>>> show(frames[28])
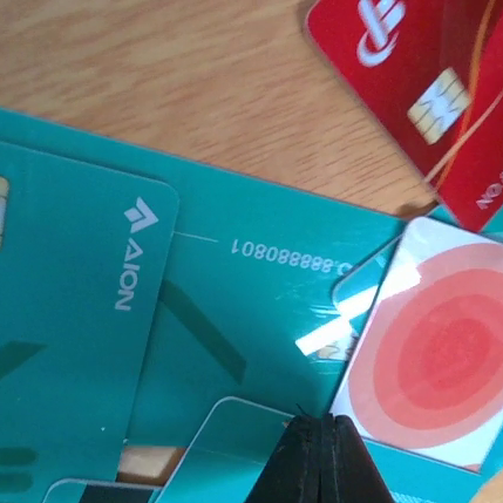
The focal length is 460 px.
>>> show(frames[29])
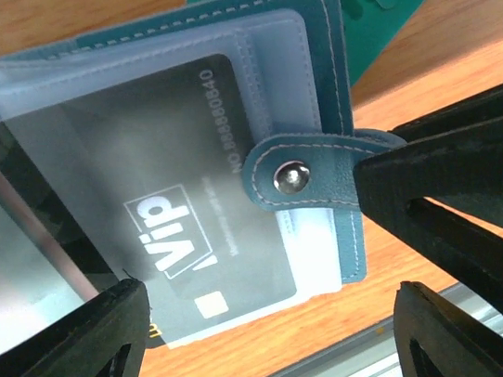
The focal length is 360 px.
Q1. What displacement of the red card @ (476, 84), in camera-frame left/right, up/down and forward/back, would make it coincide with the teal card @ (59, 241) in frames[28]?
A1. Left: 67 mm, then down: 30 mm, then back: 16 mm.

